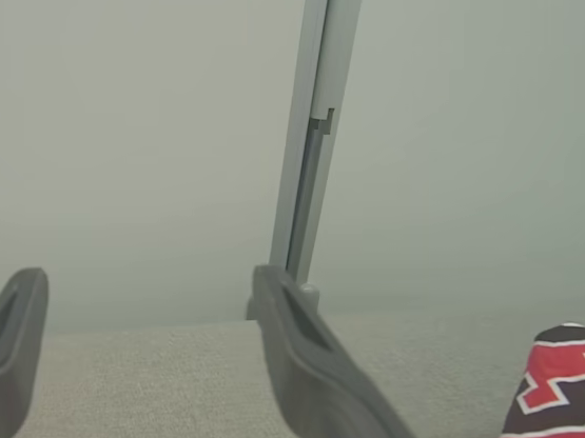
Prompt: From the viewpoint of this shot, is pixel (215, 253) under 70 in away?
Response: yes

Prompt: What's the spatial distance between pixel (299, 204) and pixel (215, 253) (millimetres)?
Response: 140 mm

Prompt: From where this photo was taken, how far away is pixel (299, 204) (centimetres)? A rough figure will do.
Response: 76 cm

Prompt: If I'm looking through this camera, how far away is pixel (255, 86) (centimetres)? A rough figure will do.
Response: 66 cm

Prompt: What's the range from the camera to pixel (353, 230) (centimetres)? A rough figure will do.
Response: 81 cm

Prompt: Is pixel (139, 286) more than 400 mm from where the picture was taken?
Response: yes

